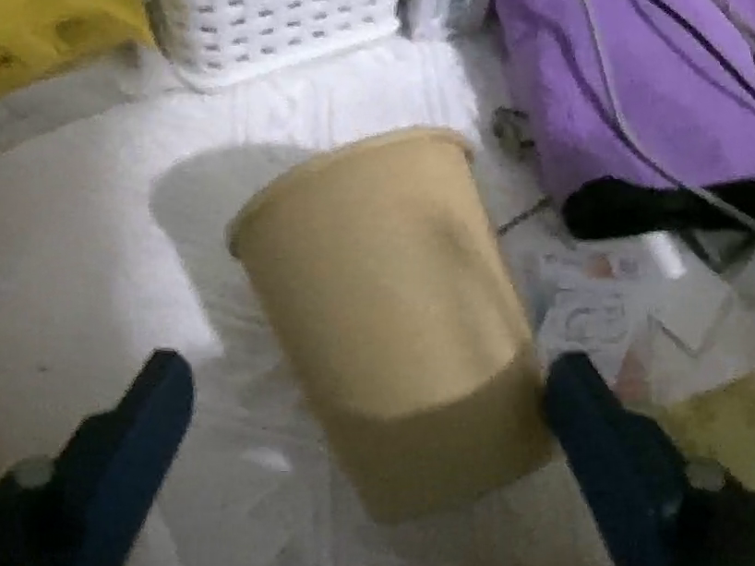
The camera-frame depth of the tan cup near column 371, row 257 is 11.8 cm.
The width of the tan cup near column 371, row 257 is 5.4 cm.
